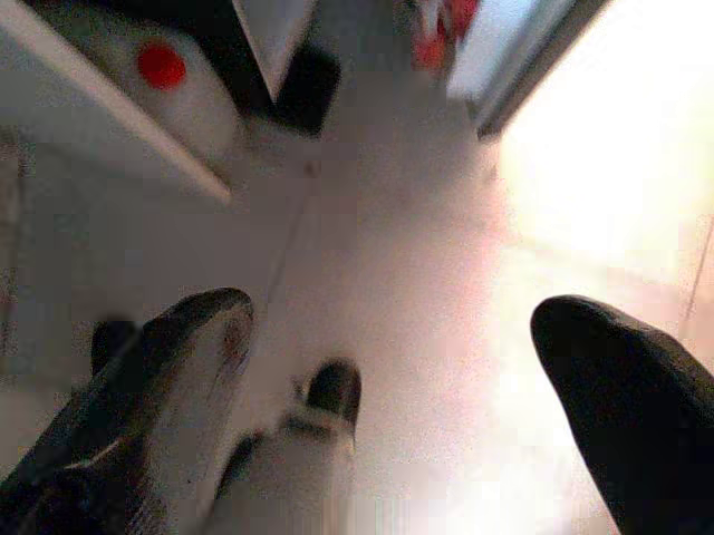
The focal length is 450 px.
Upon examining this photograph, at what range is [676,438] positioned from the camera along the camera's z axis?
64 mm

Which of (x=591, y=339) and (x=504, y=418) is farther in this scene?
(x=504, y=418)

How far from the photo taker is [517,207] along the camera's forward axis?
0.630 m

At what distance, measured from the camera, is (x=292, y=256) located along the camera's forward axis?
62.2 cm

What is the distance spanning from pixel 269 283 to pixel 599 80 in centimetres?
56.0

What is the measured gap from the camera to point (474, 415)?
2.004 ft

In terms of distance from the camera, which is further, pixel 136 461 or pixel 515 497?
pixel 515 497

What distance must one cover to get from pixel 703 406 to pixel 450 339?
1.861 feet

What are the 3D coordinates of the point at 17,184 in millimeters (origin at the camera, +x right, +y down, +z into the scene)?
(-501, -116, 658)

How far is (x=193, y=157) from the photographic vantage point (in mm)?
507

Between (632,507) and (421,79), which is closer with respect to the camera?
(632,507)

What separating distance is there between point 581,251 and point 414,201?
0.806 ft

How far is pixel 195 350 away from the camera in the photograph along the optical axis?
0.239 feet

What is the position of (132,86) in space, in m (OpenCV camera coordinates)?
(-0.211, -0.166, 0.419)

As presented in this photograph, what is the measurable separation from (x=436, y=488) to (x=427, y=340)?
0.201 meters

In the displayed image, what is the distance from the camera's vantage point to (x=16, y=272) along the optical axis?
65.0 cm

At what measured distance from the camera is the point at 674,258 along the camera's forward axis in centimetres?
63.3

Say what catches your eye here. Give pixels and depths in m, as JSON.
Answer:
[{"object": "red cap", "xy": [169, 74], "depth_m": 0.423}]
